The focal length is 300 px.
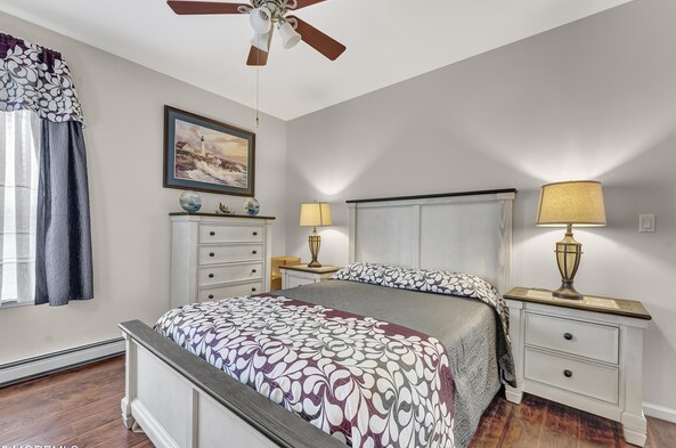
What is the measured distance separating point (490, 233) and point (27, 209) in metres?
3.45

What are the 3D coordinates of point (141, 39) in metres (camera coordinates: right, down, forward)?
(-1.55, -1.46, 2.36)

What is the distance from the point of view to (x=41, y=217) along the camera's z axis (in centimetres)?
212

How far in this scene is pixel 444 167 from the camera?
2737 mm

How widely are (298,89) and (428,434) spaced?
3.13m

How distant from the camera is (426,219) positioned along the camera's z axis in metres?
2.71

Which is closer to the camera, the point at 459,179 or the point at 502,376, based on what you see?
the point at 502,376

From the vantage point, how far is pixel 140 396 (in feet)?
4.99

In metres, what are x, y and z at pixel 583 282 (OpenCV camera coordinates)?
(1.69, 0.40, 2.09)

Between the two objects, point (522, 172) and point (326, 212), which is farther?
point (326, 212)

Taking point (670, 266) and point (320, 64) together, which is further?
point (320, 64)

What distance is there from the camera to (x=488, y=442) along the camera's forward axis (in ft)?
5.09

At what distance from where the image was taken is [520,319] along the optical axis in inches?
76.2

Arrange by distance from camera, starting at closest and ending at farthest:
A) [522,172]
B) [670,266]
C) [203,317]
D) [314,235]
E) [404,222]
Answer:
1. [203,317]
2. [670,266]
3. [522,172]
4. [404,222]
5. [314,235]

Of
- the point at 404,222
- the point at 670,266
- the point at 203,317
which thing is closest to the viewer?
the point at 203,317

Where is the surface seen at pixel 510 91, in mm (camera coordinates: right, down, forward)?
(1362, -1045, 2426)

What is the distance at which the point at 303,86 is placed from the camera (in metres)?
3.11

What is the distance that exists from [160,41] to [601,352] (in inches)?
146

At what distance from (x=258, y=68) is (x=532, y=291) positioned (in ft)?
9.59

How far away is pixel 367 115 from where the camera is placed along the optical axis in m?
3.27

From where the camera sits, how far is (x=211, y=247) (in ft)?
9.08

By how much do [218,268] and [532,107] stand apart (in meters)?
2.97

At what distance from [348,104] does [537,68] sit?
5.89ft
